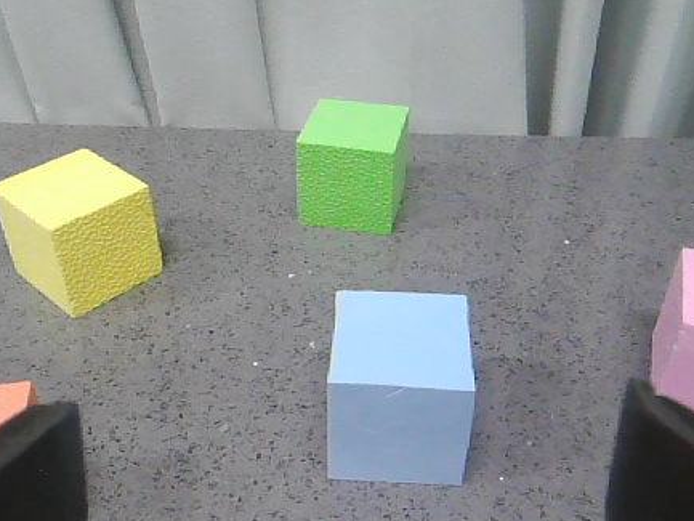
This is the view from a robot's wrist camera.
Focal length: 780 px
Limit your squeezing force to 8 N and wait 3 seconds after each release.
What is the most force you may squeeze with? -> 8 N
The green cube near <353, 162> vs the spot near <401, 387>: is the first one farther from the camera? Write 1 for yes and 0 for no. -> 1
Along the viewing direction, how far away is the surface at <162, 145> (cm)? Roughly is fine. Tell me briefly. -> The depth of the surface at <162, 145> is 59 centimetres.
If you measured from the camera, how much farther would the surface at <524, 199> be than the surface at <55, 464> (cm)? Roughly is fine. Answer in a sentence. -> The difference in camera distance, the surface at <524, 199> minus the surface at <55, 464>, is 44 centimetres.
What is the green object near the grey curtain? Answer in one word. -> Cube
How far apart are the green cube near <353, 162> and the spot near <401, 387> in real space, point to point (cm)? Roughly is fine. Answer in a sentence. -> Measured point to point, the green cube near <353, 162> and the spot near <401, 387> are 19 centimetres apart.
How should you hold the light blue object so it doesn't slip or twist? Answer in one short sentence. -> Close your fingers squarely on two opposite flat sides.
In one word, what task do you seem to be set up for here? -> Grasping
